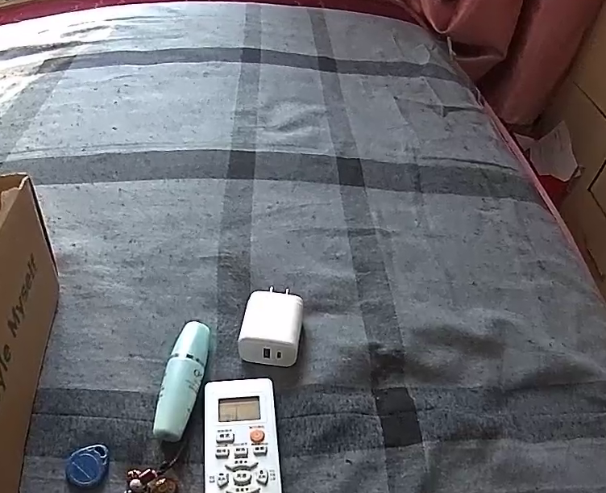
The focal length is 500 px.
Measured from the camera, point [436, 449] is 0.31 m away.
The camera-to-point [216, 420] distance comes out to 0.30 m.
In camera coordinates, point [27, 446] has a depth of 0.28 m.
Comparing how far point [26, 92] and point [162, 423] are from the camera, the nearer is point [162, 423].
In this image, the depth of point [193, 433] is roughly 0.31 m.
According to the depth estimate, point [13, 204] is 0.29 m from the camera.
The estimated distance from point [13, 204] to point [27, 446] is 0.16 m.
